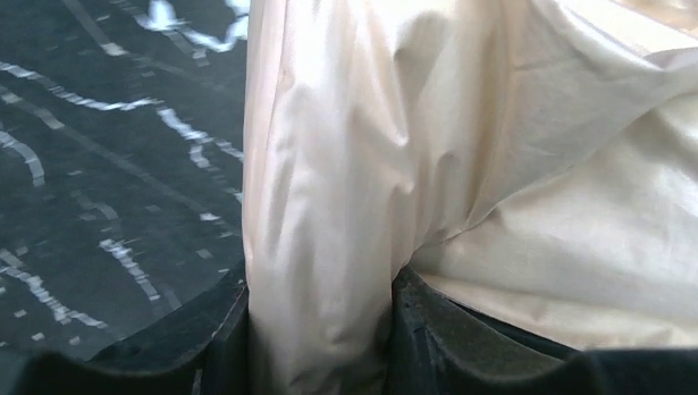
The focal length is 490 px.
From where the picture was taken, the point at (x=440, y=263) is about 13.1 centimetres away.
The point at (x=166, y=123) and the point at (x=343, y=358) are 10.1 centimetres apart.
Ranking the point at (x=166, y=123) and the point at (x=329, y=6) by depth, the farther comes out as the point at (x=166, y=123).
The camera is separated from the point at (x=20, y=293) by 17.2 centimetres.
From the look of it, the point at (x=652, y=115) is 11.9 centimetres from the camera.
